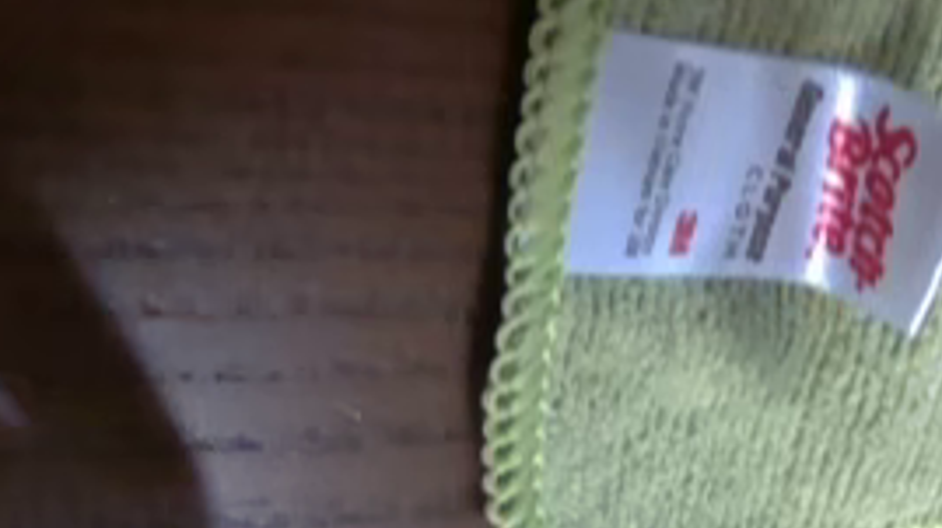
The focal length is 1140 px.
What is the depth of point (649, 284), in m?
0.104
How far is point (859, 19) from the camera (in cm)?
10.4
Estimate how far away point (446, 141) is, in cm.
9.5
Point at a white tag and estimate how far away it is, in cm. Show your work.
Location: (779, 169)
Opposite edges: (762, 278), (803, 62)
Size in pixels = √((803 − 762)² + (278 − 62)²) = 220 px
True size ≈ 2.0 cm
Distance from the camera = focal length × true size ÷ size in pixels = 1140 × 2.0 ÷ 220 = 10.4 cm
